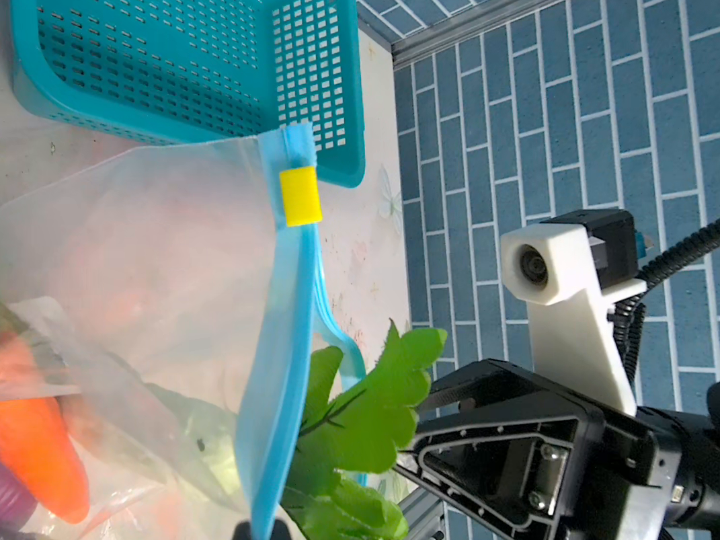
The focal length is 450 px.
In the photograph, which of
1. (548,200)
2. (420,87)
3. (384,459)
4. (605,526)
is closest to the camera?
(384,459)

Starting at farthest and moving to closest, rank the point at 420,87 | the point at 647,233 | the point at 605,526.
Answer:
the point at 420,87 → the point at 647,233 → the point at 605,526

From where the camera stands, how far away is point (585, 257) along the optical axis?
213mm

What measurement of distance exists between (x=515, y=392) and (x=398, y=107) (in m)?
0.747

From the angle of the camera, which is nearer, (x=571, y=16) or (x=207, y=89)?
(x=207, y=89)

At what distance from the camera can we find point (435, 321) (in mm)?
877

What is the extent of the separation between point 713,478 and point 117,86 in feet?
1.450

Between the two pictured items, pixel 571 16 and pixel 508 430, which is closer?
pixel 508 430

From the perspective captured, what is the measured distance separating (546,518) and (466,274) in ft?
2.170

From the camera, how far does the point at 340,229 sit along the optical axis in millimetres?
657

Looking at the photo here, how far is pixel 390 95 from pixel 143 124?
61.8 centimetres

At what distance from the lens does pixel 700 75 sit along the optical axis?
70.7cm

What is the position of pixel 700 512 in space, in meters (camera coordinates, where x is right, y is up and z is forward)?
(0.147, -0.101, 0.240)

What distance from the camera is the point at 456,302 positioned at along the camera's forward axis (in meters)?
0.859

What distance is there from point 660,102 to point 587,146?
90 mm

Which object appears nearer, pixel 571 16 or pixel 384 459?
pixel 384 459

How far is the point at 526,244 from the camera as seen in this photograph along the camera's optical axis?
0.225 meters

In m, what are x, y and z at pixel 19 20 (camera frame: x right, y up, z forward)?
(-0.173, 0.120, 0.200)

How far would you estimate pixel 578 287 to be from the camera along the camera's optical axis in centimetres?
21.3

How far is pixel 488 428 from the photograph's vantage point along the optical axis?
22.0cm

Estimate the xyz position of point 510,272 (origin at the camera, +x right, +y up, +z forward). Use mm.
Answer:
(66, -2, 233)

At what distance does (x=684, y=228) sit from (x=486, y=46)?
386mm

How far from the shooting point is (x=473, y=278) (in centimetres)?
84.7
